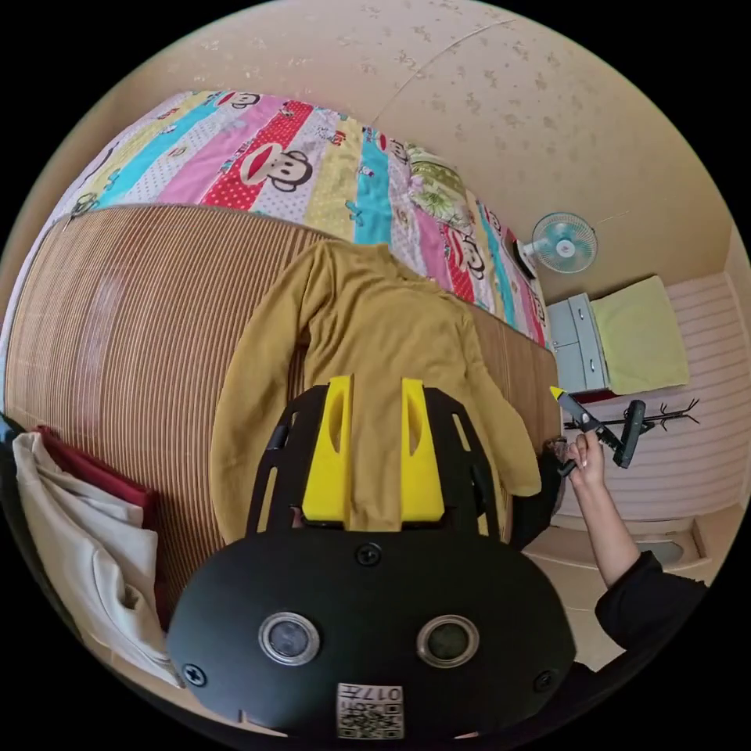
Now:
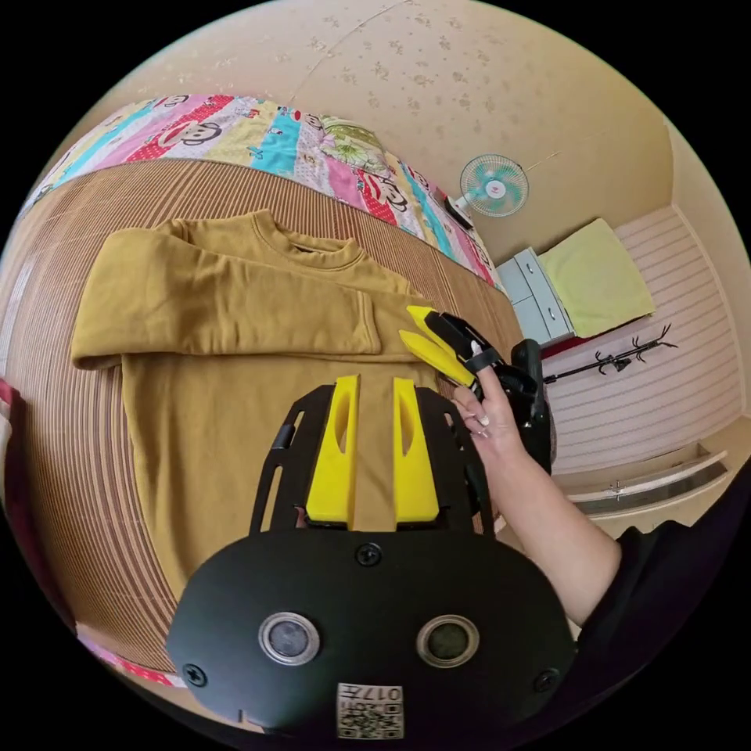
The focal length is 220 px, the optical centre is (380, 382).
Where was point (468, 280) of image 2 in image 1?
[523, 347]
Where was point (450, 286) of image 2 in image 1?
[507, 361]
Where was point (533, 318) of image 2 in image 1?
[573, 366]
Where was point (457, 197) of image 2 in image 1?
[525, 243]
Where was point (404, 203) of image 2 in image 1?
[481, 269]
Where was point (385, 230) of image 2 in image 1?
[465, 313]
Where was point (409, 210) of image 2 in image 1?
[485, 277]
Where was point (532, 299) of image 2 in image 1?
[577, 345]
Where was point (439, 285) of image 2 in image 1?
[498, 366]
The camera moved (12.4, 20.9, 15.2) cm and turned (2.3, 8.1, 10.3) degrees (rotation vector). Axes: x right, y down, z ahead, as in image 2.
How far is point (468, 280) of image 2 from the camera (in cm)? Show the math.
Same point in image 1: (523, 347)
Lens distortion: too large to triangulate
Depth by eye ≈ 82.0 cm
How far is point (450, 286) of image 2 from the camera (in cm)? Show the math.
Same point in image 1: (507, 361)
Lens distortion: too large to triangulate
Depth by eye ≈ 69.1 cm
